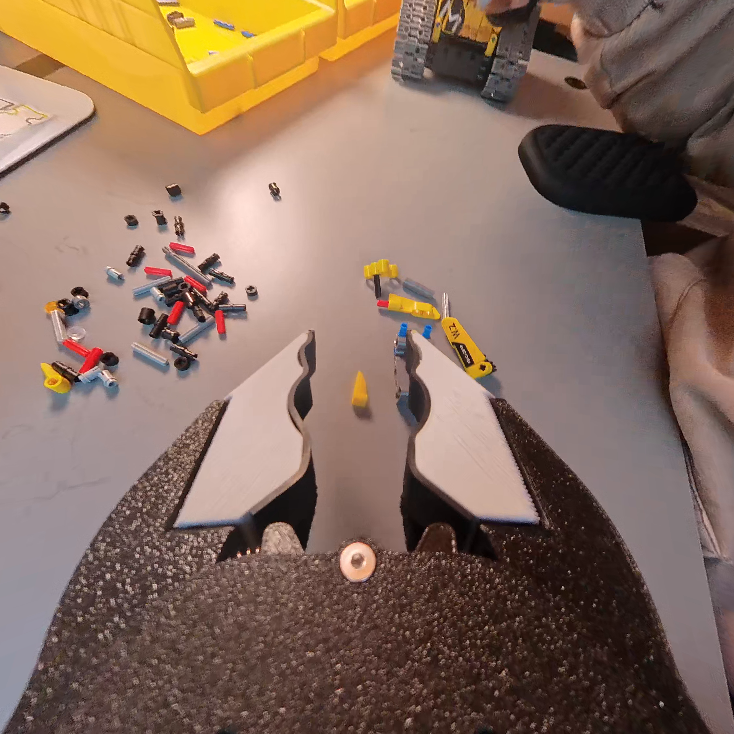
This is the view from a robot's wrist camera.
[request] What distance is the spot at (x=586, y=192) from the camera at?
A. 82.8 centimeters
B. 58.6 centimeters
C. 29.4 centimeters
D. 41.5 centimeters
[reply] C
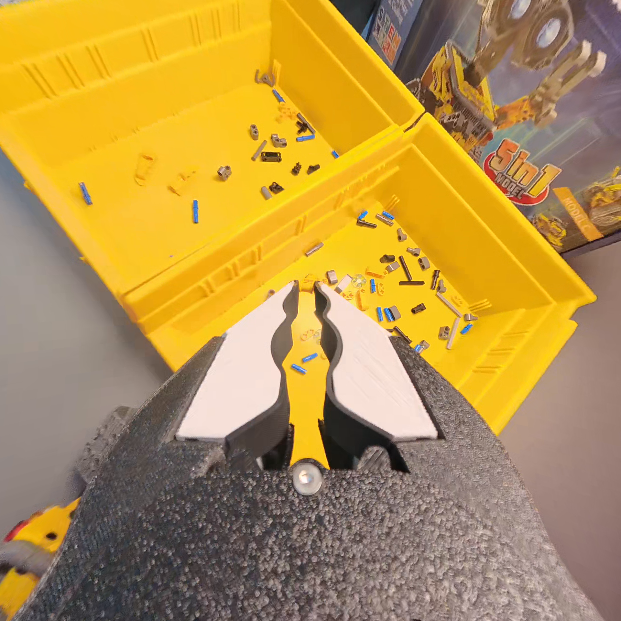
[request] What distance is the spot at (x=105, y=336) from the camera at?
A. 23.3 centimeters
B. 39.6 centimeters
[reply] A
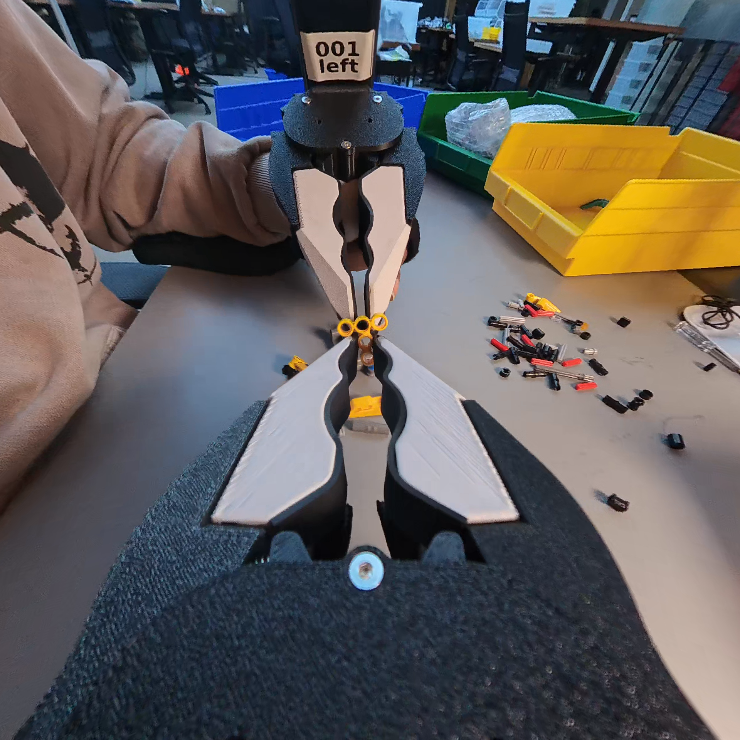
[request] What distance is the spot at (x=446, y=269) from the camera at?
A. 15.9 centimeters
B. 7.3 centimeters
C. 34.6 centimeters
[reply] C
